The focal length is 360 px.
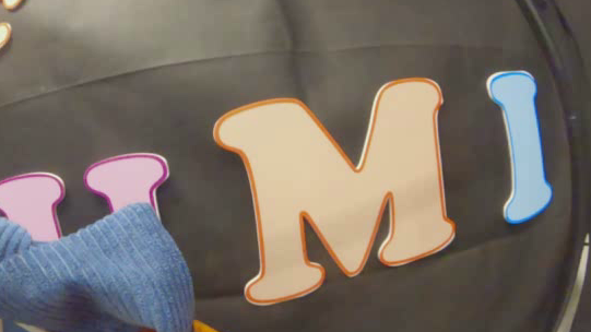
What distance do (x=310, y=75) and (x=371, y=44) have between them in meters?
0.126

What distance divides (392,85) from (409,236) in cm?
24.3

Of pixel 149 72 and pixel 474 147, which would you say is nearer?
pixel 149 72

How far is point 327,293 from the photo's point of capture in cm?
46.9

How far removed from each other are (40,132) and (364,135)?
46.5 centimetres

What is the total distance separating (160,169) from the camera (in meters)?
0.422

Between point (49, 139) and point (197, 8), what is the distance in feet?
1.036

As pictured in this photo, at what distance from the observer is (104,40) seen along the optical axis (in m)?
0.433

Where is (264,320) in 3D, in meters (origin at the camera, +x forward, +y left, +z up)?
(0.452, 0.029, -0.245)

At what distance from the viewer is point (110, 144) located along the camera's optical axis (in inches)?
16.70

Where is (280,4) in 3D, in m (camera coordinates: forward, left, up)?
(0.492, 0.005, 0.279)

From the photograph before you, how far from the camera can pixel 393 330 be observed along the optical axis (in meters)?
0.487

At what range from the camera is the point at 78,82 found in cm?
42.1

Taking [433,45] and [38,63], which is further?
[433,45]

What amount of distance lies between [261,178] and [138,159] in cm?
16.3

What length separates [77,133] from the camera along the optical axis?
16.42 inches

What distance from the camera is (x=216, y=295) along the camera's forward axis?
440 millimetres

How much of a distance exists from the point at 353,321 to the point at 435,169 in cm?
27.5

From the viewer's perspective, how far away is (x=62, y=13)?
1.382ft

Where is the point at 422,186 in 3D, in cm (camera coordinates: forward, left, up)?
(49.7, -19.1, -3.1)

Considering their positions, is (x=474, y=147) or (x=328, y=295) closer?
(x=328, y=295)
